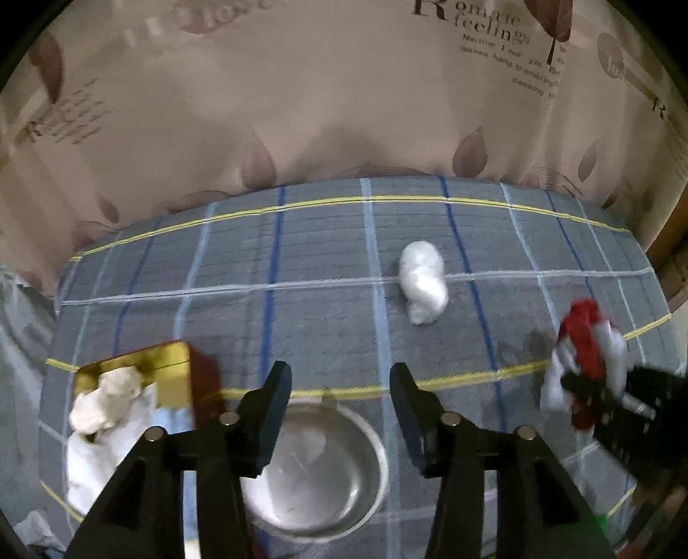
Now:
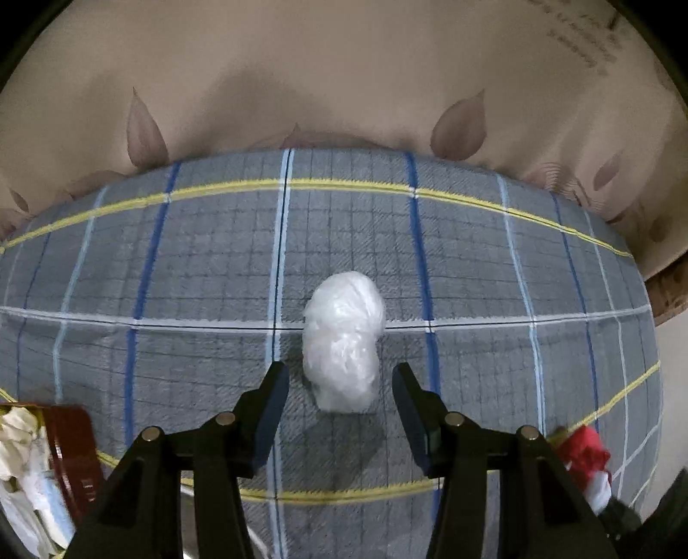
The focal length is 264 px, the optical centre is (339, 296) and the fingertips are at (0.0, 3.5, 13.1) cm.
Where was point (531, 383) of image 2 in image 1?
[545, 312]
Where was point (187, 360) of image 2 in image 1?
[317, 304]
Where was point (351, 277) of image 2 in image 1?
[422, 243]
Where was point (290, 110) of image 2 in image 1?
[363, 152]
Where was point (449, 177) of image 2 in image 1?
[469, 189]
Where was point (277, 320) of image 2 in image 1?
[378, 276]
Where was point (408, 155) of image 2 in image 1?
[440, 177]
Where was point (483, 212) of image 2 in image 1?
[494, 208]
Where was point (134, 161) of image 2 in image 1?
[246, 184]
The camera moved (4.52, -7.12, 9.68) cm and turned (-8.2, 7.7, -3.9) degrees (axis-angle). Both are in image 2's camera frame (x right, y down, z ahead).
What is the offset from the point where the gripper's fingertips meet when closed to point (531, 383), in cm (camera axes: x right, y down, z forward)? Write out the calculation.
In image 1: (545, 312)
Lens distortion: too large to triangulate
Estimated depth ≈ 16.3 cm
Right of the camera ≈ 15.5 cm
Down from the camera ≈ 7.0 cm
Offset = (right, down, depth) − fingertips = (15.5, 7.0, 16.3) − (0.0, 3.5, 13.1) = (15.5, 3.5, 3.2) cm
Between the fingers? no
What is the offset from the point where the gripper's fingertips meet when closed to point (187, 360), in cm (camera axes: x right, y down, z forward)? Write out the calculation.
In image 1: (317, 304)
Lens distortion: too large to triangulate
Estimated depth ≈ 14.6 cm
Right of the camera ≈ -9.8 cm
Down from the camera ≈ 4.1 cm
Offset = (right, down, depth) − fingertips = (-9.8, 4.1, 14.6) − (0.0, 3.5, 13.1) = (-9.8, 0.6, 1.5) cm
Between the fingers? no
